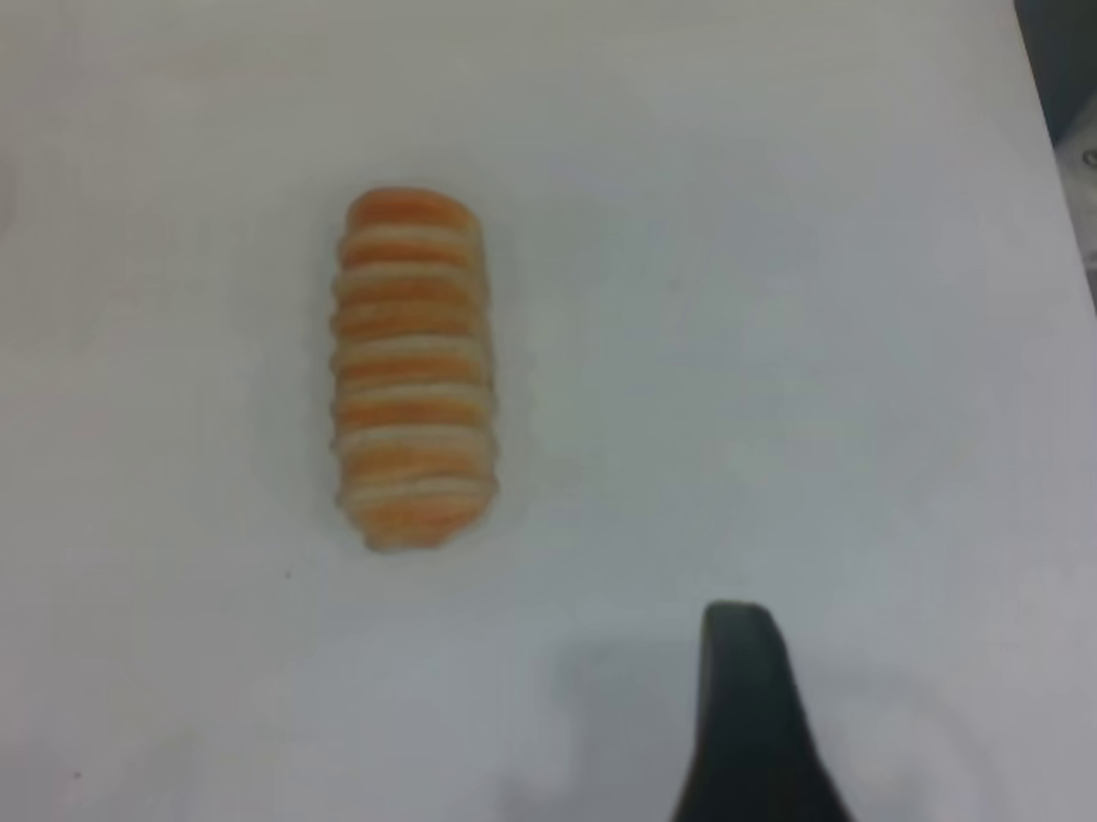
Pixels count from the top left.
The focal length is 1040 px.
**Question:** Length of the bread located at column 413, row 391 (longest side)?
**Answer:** Roughly 14.4 cm

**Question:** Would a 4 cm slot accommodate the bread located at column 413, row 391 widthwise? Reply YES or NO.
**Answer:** NO

